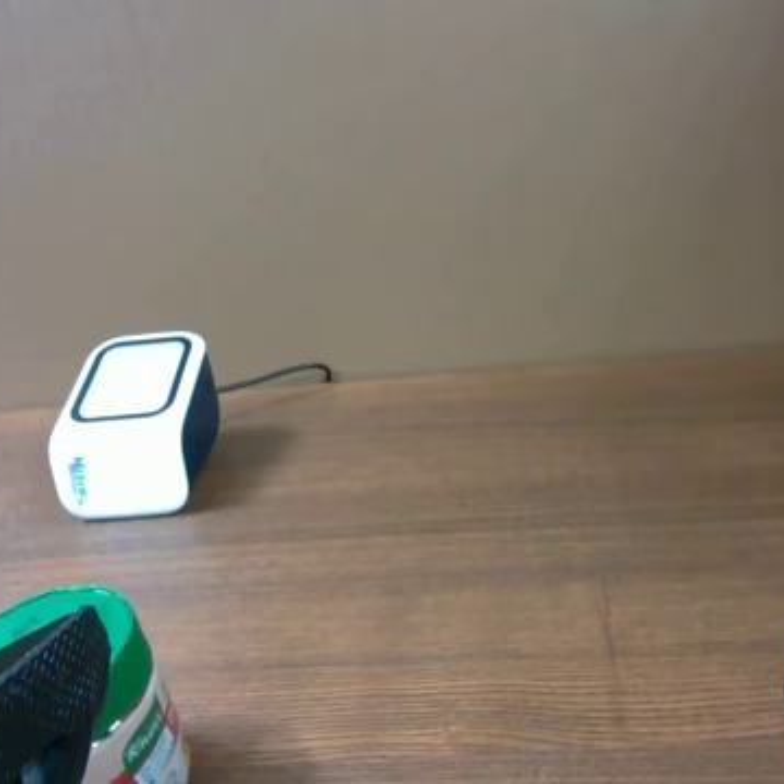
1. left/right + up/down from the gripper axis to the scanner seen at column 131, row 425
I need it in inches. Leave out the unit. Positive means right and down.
(-8.2, 5.5)
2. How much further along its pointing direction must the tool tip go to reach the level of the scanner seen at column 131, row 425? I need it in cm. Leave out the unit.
33.3
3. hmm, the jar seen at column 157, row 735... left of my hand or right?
left
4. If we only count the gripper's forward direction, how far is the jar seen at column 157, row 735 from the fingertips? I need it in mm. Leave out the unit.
109
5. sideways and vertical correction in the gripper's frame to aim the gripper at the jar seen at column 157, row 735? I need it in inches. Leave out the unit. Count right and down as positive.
(-4.2, 6.0)
